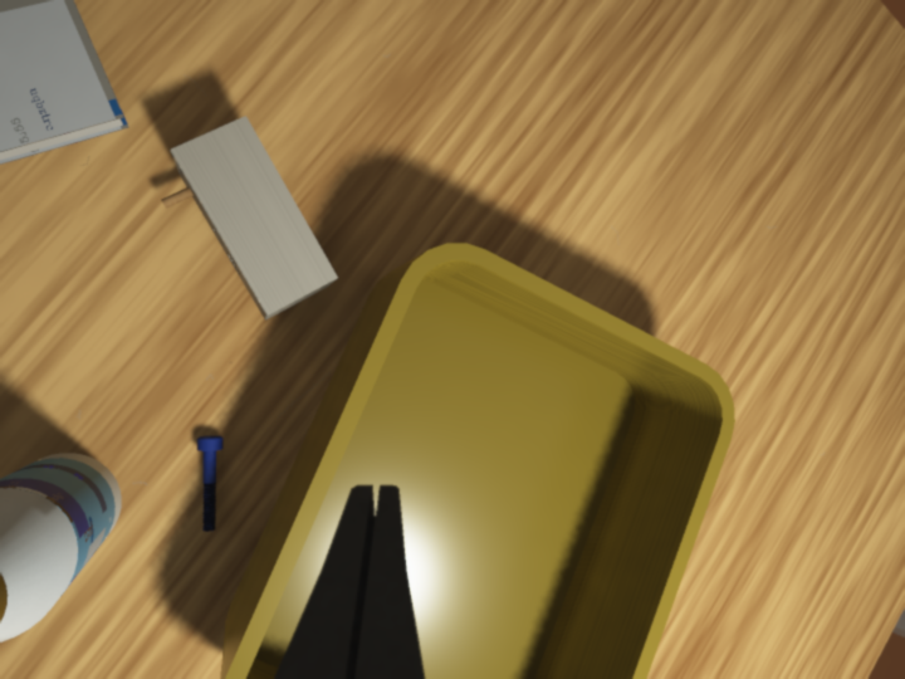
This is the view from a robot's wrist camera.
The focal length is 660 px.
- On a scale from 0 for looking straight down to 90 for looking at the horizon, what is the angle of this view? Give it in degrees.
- 17 deg
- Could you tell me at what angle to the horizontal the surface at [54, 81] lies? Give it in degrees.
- 0 deg
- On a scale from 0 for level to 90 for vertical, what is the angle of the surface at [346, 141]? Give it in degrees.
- 0 deg
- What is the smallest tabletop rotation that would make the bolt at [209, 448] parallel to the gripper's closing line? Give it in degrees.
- 90 deg
